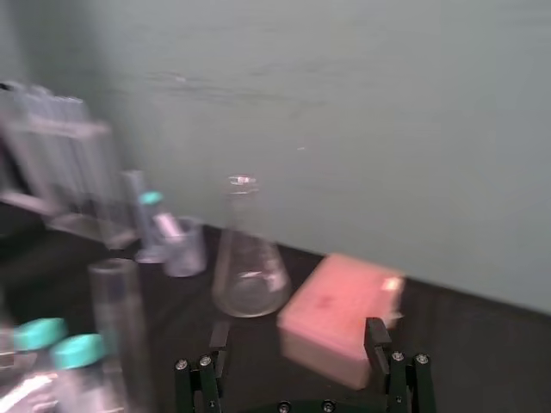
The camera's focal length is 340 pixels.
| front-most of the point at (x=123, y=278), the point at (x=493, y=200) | the point at (x=123, y=278) |
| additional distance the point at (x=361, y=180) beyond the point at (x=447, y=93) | 110 millimetres |
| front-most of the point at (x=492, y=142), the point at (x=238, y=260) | the point at (x=238, y=260) |
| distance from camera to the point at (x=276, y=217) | 759 millimetres |
